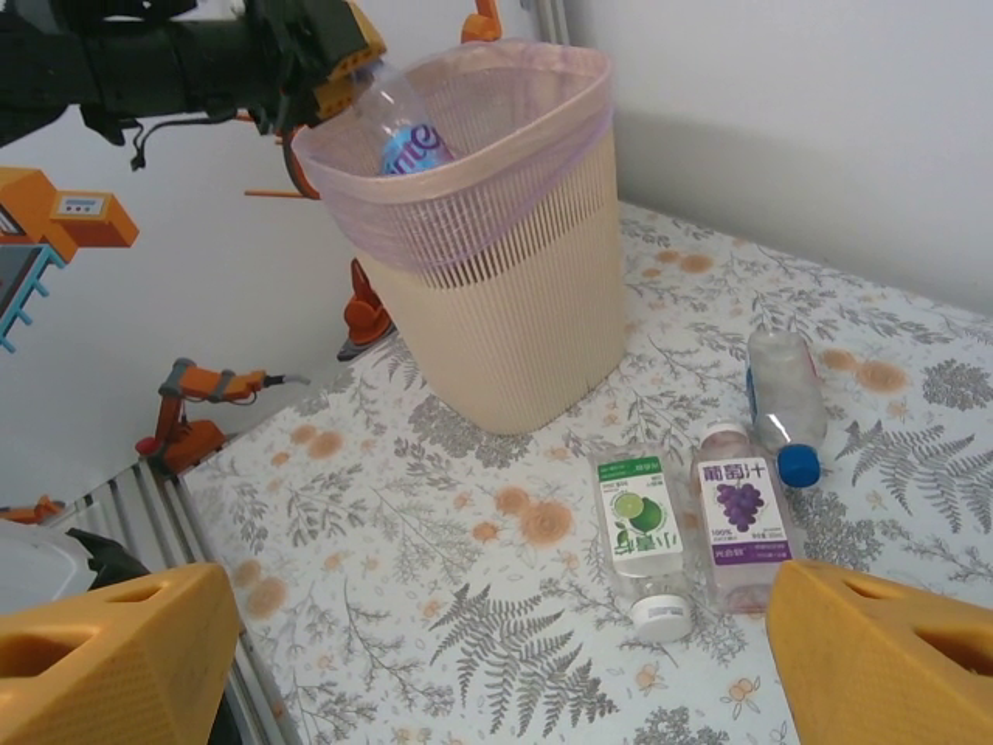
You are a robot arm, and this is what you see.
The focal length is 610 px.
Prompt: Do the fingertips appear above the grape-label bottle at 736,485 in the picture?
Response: no

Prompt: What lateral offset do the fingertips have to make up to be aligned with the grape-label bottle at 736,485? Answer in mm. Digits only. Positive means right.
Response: 185

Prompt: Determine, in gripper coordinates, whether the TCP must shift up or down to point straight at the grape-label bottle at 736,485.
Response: down

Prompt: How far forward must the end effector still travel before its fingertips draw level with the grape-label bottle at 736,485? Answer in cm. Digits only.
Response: 31.9

